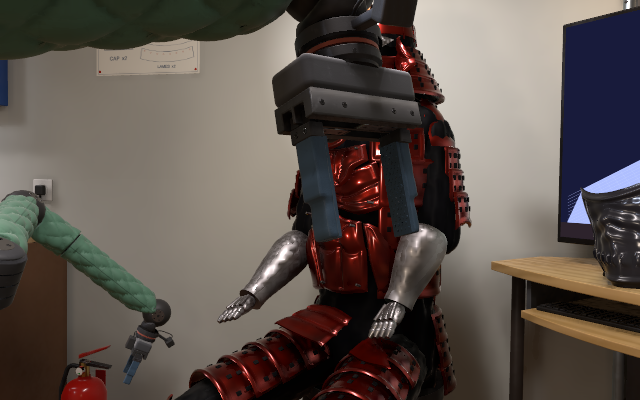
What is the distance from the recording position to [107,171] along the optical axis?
213.7 centimetres

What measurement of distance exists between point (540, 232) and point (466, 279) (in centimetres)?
28.5

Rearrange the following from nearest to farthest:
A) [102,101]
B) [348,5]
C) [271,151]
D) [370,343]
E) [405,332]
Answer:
[348,5] → [370,343] → [405,332] → [271,151] → [102,101]

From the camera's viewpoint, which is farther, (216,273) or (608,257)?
(216,273)

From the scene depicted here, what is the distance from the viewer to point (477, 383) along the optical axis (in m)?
1.884

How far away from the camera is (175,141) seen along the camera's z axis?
6.819ft

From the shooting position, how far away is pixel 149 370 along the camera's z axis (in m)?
2.124

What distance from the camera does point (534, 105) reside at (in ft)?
5.984

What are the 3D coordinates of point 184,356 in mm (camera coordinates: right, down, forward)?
(-509, 587, 2094)

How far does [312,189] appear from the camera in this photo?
1.295ft

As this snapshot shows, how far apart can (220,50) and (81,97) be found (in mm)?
588

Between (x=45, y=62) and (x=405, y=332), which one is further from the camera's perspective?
(x=45, y=62)

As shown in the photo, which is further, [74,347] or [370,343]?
[74,347]

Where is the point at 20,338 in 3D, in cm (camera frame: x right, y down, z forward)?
(-103.1, 47.7, 192.1)

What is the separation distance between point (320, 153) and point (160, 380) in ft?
6.431

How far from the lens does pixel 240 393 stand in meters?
1.167

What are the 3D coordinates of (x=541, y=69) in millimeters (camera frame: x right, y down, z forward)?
(721, -425, 1817)

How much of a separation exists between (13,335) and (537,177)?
1.830 meters

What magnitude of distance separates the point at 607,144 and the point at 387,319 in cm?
85.5

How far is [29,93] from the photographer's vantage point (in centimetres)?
219.6

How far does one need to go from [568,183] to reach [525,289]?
33.9 centimetres

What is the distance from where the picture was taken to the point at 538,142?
1.825 metres

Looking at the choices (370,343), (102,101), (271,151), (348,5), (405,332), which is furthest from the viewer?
(102,101)
